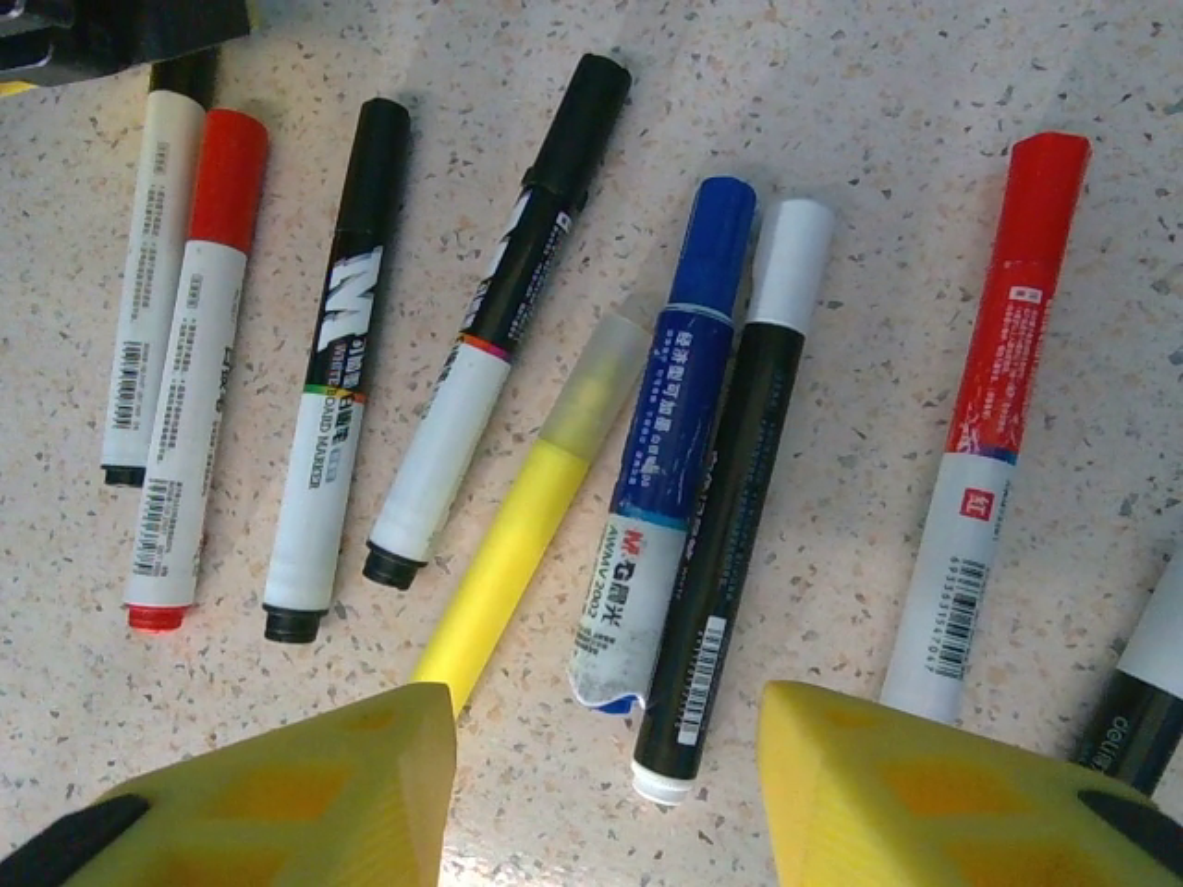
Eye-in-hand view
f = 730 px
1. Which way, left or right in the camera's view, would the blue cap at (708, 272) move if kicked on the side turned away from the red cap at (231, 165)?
left
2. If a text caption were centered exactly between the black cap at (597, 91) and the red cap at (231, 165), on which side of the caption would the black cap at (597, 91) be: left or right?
right
